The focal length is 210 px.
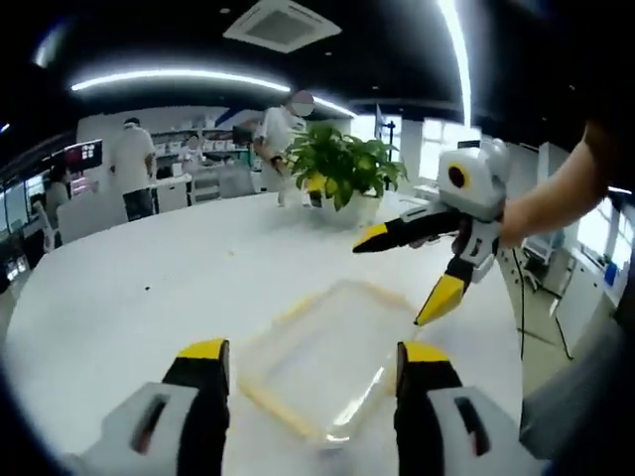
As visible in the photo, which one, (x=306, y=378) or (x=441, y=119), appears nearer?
(x=306, y=378)

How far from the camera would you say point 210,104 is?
12.892 feet

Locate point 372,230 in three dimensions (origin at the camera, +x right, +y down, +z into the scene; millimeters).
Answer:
(70, -18, 247)

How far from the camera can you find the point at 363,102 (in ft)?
15.302

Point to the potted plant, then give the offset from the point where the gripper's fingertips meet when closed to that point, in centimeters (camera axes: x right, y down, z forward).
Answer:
(341, 168), offset (8.0, -27.2, 44.4)

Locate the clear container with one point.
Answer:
(327, 357)

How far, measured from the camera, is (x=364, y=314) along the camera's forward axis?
0.292m

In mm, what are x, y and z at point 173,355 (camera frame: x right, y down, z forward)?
(-170, 132, 184)

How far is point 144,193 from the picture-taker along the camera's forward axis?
5.253 ft

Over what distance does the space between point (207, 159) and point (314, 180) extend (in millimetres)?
4778

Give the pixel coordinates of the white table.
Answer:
(149, 297)

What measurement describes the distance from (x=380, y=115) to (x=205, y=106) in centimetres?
457.0

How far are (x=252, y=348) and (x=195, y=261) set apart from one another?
267mm

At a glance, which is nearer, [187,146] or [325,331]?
[325,331]

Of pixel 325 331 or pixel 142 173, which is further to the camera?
pixel 142 173

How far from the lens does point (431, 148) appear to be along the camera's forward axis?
445.0 cm

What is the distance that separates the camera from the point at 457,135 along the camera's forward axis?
12.770 feet

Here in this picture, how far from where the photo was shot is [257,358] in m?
0.208

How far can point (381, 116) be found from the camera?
184.9cm

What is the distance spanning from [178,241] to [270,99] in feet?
18.668
